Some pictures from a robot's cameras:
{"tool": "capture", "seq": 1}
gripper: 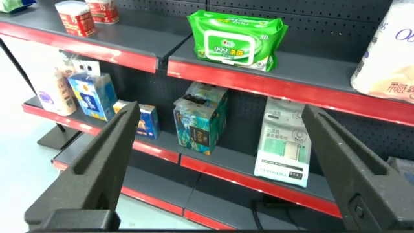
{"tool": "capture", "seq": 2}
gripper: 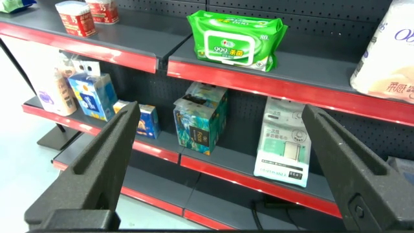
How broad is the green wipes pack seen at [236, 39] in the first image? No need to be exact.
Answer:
107 millimetres
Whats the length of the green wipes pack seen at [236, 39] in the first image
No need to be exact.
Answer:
190 millimetres
